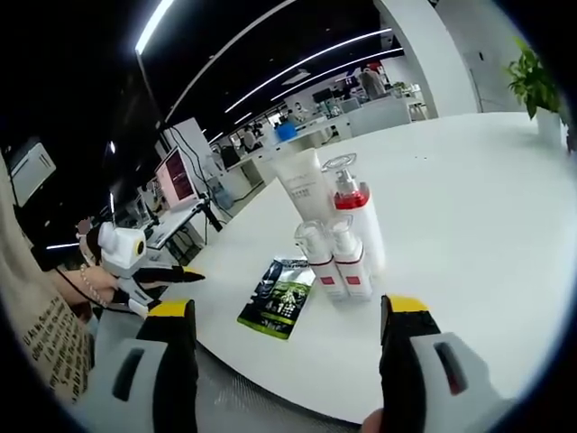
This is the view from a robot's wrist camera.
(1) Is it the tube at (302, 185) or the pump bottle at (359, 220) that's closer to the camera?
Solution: the pump bottle
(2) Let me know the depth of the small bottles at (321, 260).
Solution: 19.5cm
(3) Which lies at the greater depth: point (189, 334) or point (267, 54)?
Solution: point (267, 54)
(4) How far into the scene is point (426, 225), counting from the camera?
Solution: 25.1cm
